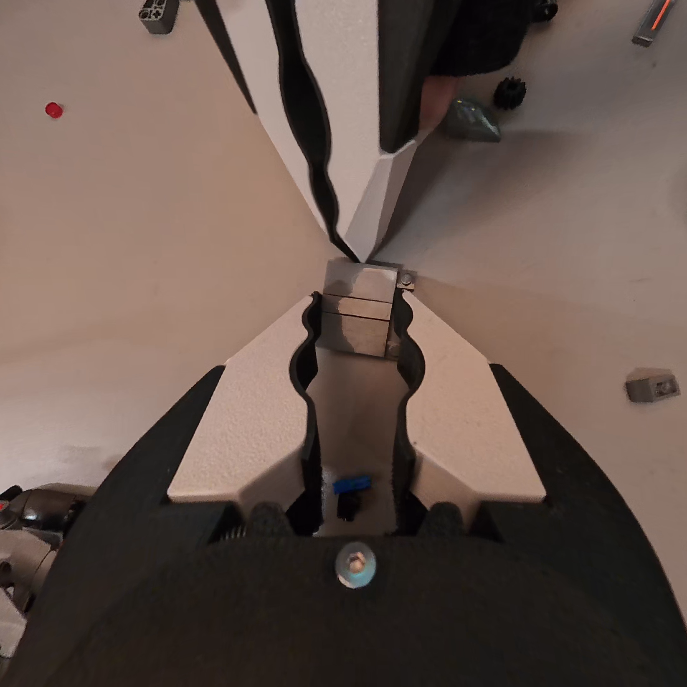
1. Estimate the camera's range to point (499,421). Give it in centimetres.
~7.5cm
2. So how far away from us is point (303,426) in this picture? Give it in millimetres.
~77mm
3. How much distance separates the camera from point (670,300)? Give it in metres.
~0.131m
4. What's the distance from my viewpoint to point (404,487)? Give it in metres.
~0.077m
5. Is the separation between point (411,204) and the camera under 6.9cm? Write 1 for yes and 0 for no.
0
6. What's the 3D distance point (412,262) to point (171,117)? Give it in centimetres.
~15.5cm
